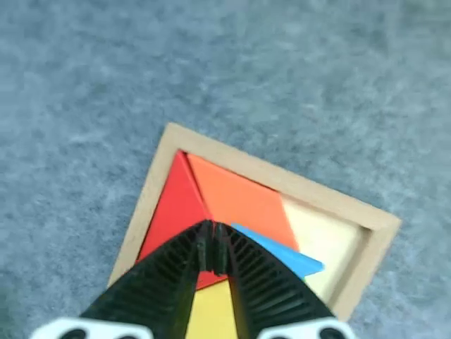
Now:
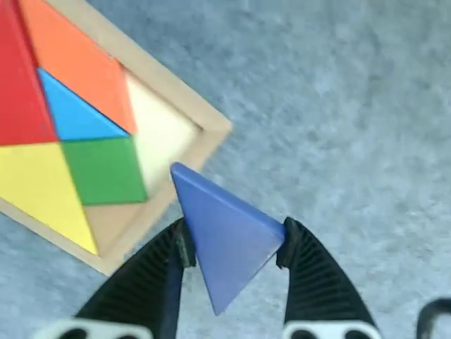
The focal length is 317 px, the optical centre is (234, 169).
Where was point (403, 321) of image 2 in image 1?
out of view
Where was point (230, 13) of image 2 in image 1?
[369, 119]
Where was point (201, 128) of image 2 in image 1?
[368, 229]
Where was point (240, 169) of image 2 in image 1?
[416, 259]
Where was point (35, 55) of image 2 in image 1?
[207, 207]
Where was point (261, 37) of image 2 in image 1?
[404, 129]
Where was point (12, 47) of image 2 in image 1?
[188, 207]
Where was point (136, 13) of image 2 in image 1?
[284, 146]
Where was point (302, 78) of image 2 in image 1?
out of view
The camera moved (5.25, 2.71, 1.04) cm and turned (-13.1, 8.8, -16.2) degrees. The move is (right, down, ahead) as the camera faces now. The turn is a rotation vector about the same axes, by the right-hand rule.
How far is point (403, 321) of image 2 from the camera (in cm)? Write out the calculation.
In image 1: out of view, so can't triangulate
Depth by eye ≈ 21.7 cm
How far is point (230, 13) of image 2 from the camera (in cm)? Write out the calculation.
In image 1: (369, 119)
Lens distortion: small
Without the rotation = (369, 119) rotated by (13.1, -8.8, 16.2) degrees = (339, 80)
Disparity in x = 339 - 230 = 109 px
Pixels from centre = 339 - 234 = 105 px
Depth = (focal length * move right - pixels from centre * move ahead) / disparity = (317 * 5.25 - 105 * 1.04) / 109 = (1664.25 - 109.2) / 109 = 1555.05 / 109 = 14.3 cm
